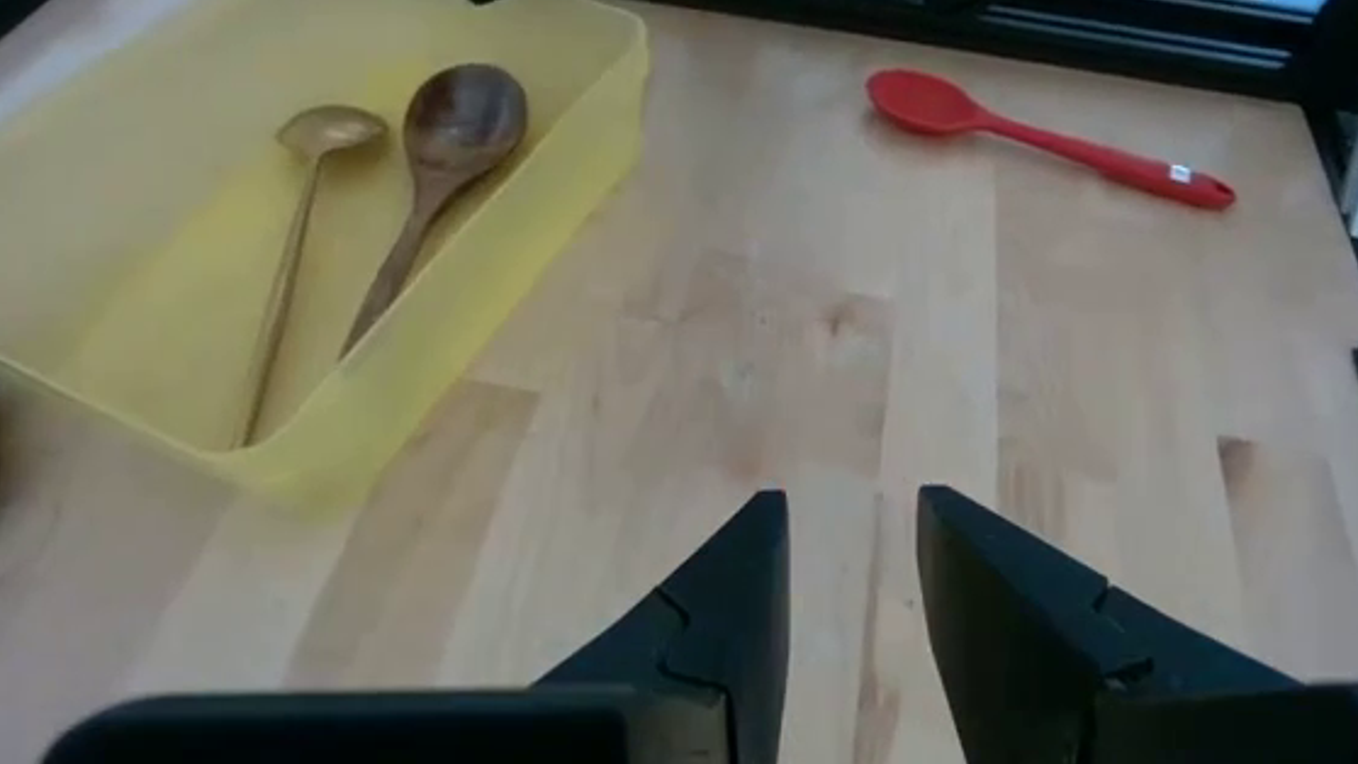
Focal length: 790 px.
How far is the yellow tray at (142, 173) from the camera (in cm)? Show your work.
Real size ≈ 19.2 cm
Edges: (137, 44), (491, 333)
Size in pixels = sqrt((491 - 137)^2 + (333 - 44)^2) = 457 px
Depth = focal length * real size / size in pixels = 790 * 19.2 / 457 = 33.2 cm
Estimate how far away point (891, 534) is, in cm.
29.8
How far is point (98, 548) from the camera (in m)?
0.273
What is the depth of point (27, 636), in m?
0.255
